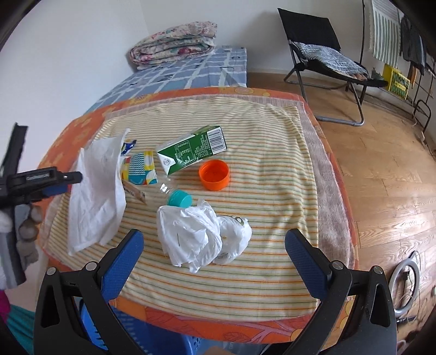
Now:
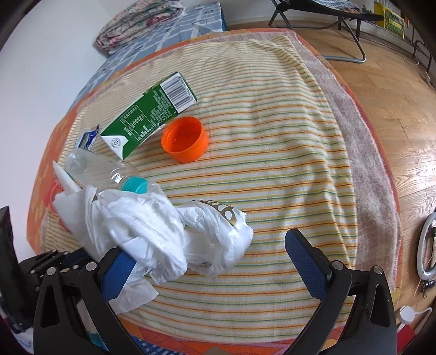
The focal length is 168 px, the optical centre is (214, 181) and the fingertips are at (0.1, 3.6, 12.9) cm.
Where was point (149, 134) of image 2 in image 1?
[190, 163]
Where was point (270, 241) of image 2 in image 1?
[261, 246]
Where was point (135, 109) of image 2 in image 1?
[186, 143]
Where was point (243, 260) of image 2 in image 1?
[242, 256]
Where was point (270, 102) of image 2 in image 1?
[273, 161]
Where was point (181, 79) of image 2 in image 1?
[220, 132]
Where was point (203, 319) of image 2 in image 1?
[207, 299]
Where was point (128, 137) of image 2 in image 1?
[176, 161]
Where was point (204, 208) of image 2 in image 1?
[225, 217]
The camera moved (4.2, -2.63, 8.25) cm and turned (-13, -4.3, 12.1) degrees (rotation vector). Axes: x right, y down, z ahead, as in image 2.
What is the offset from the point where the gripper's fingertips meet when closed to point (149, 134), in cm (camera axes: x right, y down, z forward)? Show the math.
Match in image 1: (190, 163)
Lens distortion: too large to triangulate
Depth by eye ≈ 16.7 cm
Right of the camera ≈ -7.0 cm
Down from the camera ≈ -5.0 cm
From the fingertips = (right, down, depth) - fingertips = (-7.0, -5.0, 16.7) - (0.1, 3.6, 12.9) = (-7.1, -8.6, 3.8) cm
Between the fingers? no
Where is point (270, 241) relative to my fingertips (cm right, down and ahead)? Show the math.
Match in image 1: (261, 246)
Lens distortion: small
With the camera's turn undone = (261, 246) rotated by (13, 4.3, -12.1) degrees = (280, 194)
Disparity in y = 194 - 241 = -47 px
Pixels from centre = 194 - 181 = 13 px
Depth = (focal length * move down - pixels from centre * move ahead) / disparity = (168 * (-2.63) - 13 * 8.25) / (-47) = (-441.84 - 107.25) / (-47) = -549.09 / (-47) = 11.7 cm
Right of the camera ≈ 4.3 cm
Down from the camera ≈ 4.5 cm
From the fingertips = (right, down, depth) - fingertips = (4.3, 4.5, 11.7) - (0.1, 3.6, 12.9) = (4.2, 0.9, -1.2) cm
Between the fingers? maybe
